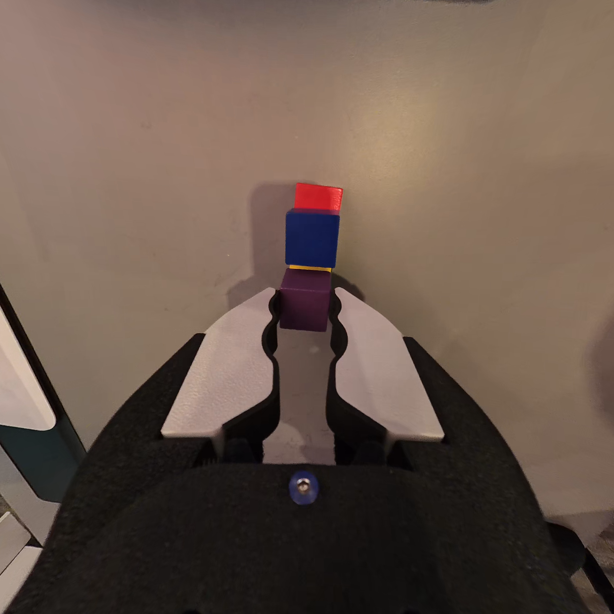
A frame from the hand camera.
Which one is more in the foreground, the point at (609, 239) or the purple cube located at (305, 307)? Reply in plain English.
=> The nearer to the camera, of the point at (609, 239) and the purple cube located at (305, 307), is the purple cube located at (305, 307).
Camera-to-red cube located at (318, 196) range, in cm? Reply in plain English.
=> The distance from the camera to the red cube located at (318, 196) is 13.7 centimeters.
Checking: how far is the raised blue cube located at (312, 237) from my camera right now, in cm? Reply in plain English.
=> The depth of the raised blue cube located at (312, 237) is 12.4 centimeters.
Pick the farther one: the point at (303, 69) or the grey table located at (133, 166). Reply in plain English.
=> Comparing the point at (303, 69) with the grey table located at (133, 166), the object at greater depth is the grey table located at (133, 166).
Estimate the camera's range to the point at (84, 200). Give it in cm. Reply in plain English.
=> The distance between the lens and the point at (84, 200) is 17.8 centimeters.
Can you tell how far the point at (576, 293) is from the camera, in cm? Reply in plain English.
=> The point at (576, 293) sits 17.0 centimeters from the camera.
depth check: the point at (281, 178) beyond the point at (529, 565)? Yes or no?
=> yes
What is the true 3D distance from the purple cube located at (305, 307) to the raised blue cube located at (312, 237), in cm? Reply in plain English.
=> Between the purple cube located at (305, 307) and the raised blue cube located at (312, 237), the distance is 3.4 centimeters.
